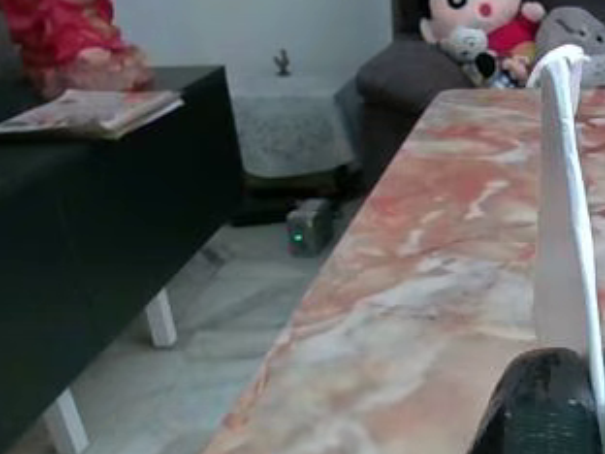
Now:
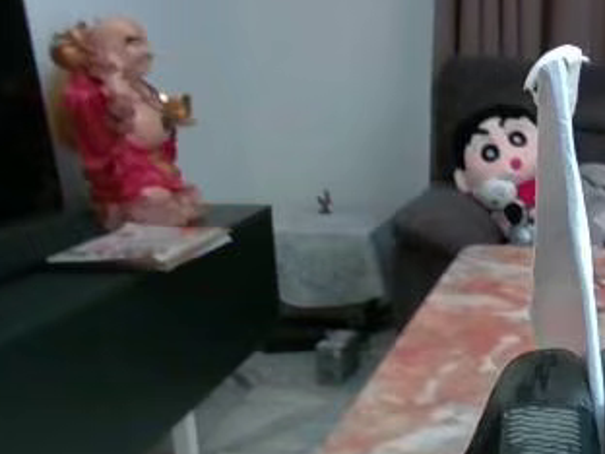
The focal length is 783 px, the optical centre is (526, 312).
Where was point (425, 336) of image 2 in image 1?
[403, 185]
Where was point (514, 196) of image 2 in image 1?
[486, 46]
